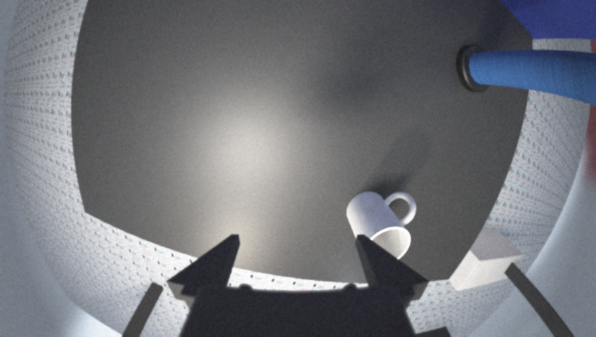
Looking at this frame, should the TCP go left to align with the mug @ x=381, y=219?
no
What's the forward offset of the mug @ x=381, y=219 from the fingertips along the tool axis, in cm? Digits only.
13.8
Please state the horizontal and vertical adjustment that aligns the gripper's axis with the point at x=448, y=55. [cm] Digits only. Use signs: + is right and up.
+25.7, +17.3
Compute the lateral displacement of the point at x=379, y=210 from the center of the fingertips. [cm] Digits only. Use signs: + is right.
+11.8
how far left or right do the fingers have to go to be in line with the point at x=337, y=116
[cm] Digits only. Use signs: + is right.
+5.7
